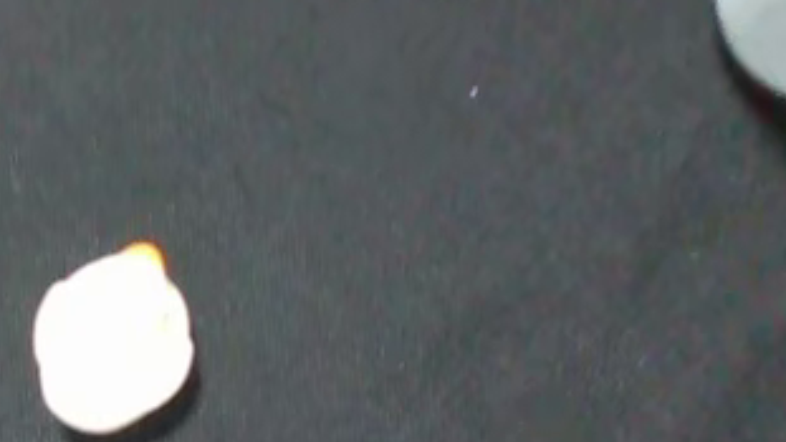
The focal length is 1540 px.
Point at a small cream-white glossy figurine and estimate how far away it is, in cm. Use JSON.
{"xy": [112, 347], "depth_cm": 44.0}
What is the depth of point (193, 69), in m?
0.47
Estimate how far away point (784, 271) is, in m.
0.45
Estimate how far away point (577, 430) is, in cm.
45.0
